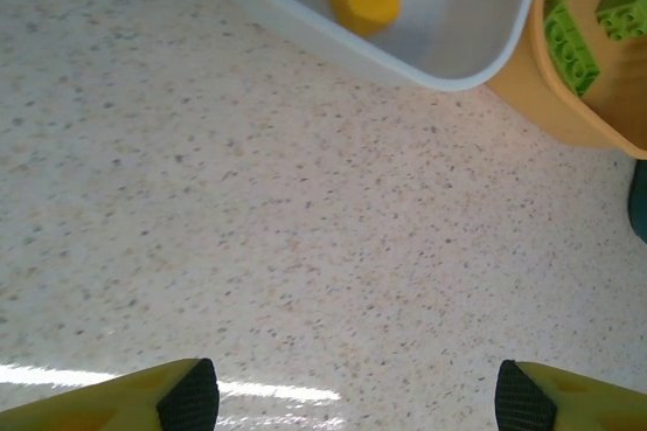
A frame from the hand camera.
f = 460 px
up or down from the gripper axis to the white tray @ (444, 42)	Up.
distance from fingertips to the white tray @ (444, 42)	24.0 centimeters.
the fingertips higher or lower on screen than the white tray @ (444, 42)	Lower.
